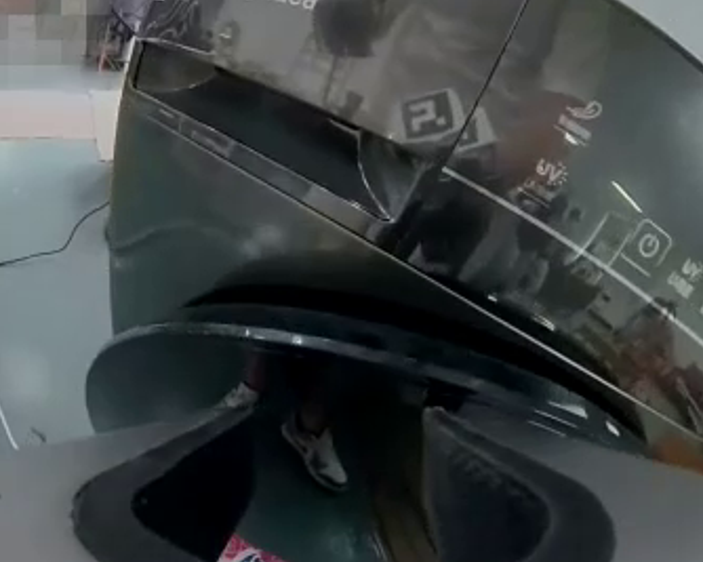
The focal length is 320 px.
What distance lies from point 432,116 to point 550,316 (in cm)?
10.1

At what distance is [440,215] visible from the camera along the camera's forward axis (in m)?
0.131

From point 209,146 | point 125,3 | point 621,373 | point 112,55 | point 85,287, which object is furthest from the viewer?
point 112,55

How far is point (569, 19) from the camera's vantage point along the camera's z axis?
0.277 feet

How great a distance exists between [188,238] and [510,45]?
20.6 cm

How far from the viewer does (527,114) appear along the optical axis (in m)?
0.105

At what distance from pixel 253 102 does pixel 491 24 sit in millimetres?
114

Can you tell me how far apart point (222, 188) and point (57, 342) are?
2.872ft

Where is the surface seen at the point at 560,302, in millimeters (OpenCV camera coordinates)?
(92, 11, 126)

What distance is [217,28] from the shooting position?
13.0 cm

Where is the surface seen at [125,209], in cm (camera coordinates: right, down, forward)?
(-17.6, -5.3, 20.9)

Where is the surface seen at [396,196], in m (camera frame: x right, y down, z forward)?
(0.020, -0.037, 0.135)

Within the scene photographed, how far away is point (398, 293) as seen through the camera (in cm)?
15.4

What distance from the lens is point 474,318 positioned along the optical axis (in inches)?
5.68

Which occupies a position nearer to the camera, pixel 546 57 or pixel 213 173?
pixel 546 57

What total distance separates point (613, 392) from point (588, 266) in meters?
0.073

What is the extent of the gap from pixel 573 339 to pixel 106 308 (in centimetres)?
106.3

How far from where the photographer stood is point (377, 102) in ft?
0.397

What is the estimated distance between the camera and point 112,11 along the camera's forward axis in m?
2.377

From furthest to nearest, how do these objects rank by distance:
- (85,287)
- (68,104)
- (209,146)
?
(68,104), (85,287), (209,146)

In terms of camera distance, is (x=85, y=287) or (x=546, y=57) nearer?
(x=546, y=57)

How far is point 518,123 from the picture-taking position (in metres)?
0.107

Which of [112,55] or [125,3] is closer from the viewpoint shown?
[125,3]
